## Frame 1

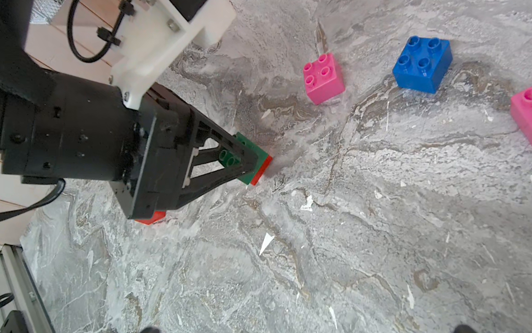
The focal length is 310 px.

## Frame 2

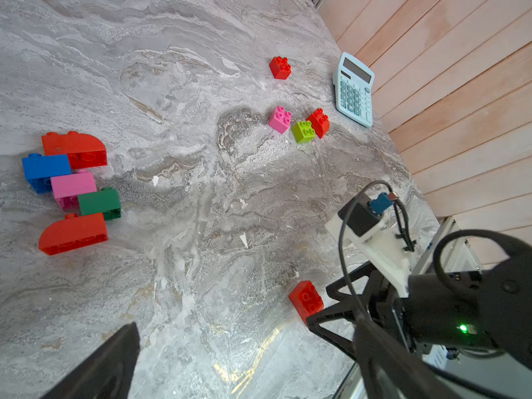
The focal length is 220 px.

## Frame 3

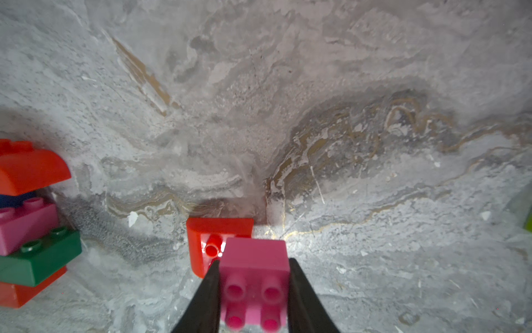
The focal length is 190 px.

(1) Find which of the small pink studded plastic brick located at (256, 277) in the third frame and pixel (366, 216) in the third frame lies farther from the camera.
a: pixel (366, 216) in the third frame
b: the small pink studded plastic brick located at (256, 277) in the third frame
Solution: a
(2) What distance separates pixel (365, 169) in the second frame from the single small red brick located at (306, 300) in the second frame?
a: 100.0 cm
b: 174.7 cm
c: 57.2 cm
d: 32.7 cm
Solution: d
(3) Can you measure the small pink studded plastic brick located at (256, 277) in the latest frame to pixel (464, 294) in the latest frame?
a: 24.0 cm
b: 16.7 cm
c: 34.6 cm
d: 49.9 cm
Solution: b
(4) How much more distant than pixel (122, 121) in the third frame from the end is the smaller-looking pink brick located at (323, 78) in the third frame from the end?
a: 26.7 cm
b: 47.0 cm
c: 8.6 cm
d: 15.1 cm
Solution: c
